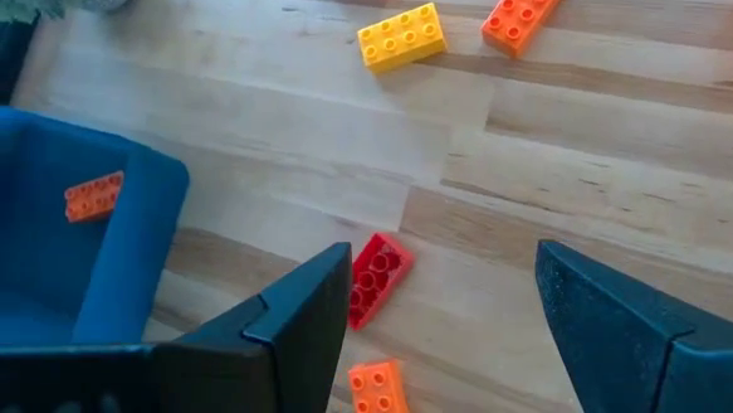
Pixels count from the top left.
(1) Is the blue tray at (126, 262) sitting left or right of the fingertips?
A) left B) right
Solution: A
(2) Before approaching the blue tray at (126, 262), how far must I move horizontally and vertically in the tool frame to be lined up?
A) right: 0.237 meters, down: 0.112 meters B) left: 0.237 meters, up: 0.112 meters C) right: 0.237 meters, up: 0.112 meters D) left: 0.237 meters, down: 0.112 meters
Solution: D
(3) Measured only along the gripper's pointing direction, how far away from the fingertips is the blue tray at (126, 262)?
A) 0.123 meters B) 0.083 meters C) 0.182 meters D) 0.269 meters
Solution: C
